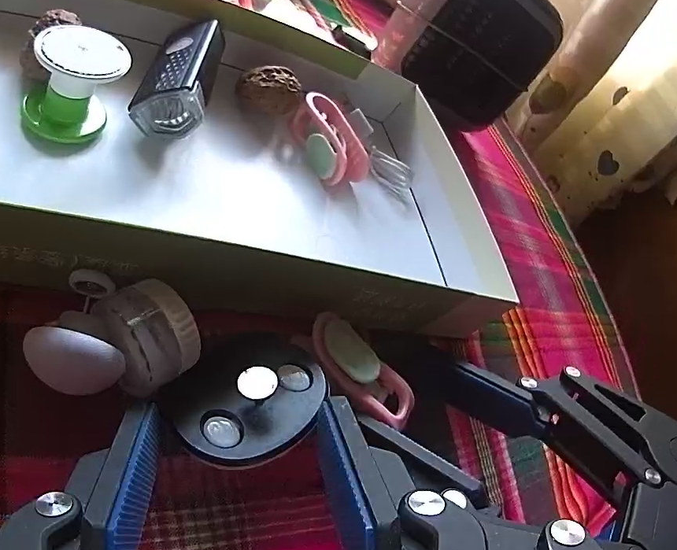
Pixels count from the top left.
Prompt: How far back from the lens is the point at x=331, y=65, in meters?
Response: Along the camera's viewing axis, the point at x=331, y=65 is 0.246m out.

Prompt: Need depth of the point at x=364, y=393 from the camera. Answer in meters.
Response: From where the picture was taken, the point at x=364, y=393 is about 0.148m away.

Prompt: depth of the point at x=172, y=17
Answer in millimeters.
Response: From where the picture was taken, the point at x=172, y=17 is about 195mm away.

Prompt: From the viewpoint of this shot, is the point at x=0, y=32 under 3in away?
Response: no

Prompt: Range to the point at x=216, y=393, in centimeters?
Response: The camera sees the point at x=216, y=393 at a depth of 12.1cm.

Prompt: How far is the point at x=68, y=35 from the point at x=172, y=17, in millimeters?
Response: Going straight from the point at x=68, y=35 to the point at x=172, y=17 covers 77mm.

